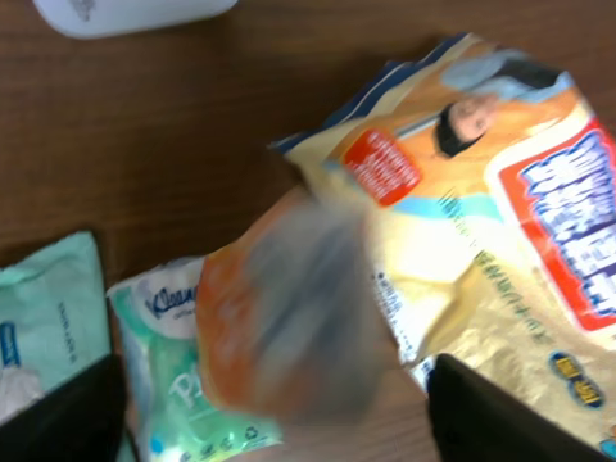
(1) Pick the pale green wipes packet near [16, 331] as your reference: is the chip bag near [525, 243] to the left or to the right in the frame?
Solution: Right
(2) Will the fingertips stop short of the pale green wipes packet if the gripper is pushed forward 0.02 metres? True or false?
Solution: True
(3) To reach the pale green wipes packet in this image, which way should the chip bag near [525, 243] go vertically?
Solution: Down
